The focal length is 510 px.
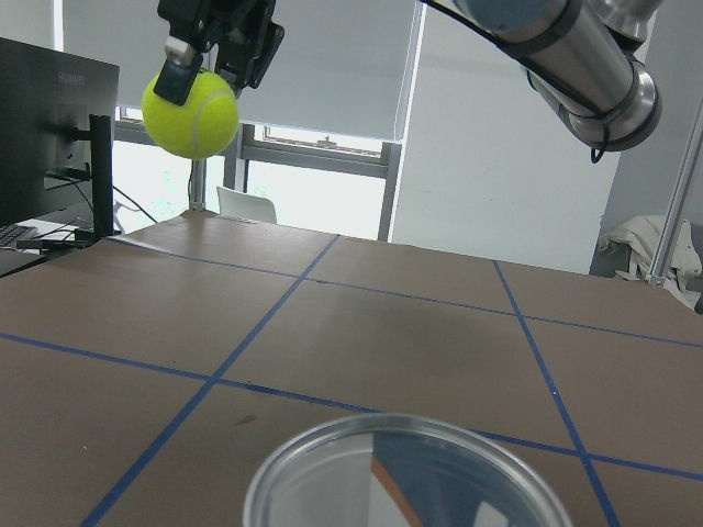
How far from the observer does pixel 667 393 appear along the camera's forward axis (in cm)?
68.5

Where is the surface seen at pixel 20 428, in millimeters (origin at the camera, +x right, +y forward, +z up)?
(-290, 444, -143)

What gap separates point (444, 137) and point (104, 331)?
1.886 meters

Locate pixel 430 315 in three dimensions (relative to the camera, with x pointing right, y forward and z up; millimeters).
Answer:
(130, 848, -83)

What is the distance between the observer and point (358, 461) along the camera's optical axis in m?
0.457

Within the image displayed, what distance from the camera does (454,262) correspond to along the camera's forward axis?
3.940 ft

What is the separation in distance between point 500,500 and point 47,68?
3.335 ft

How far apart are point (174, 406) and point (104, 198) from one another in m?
0.726

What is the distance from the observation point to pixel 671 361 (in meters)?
0.797

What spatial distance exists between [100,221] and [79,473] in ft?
2.614

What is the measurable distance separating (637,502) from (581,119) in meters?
0.383

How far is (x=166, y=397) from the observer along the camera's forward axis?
0.519m

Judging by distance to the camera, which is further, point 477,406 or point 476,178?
point 476,178

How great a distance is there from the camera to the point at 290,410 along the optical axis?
0.531 metres

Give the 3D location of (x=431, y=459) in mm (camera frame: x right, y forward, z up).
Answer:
(74, 473, -180)

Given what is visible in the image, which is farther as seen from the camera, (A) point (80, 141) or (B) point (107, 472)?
(A) point (80, 141)

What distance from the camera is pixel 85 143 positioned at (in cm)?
110.6

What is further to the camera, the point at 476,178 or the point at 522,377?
the point at 476,178

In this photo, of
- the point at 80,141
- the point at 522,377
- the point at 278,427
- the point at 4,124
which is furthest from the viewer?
the point at 80,141

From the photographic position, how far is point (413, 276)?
1.048 meters

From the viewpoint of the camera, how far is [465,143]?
7.390 ft

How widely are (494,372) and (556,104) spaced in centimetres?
34.1

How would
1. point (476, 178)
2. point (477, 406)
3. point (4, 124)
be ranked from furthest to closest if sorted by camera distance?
point (476, 178)
point (4, 124)
point (477, 406)
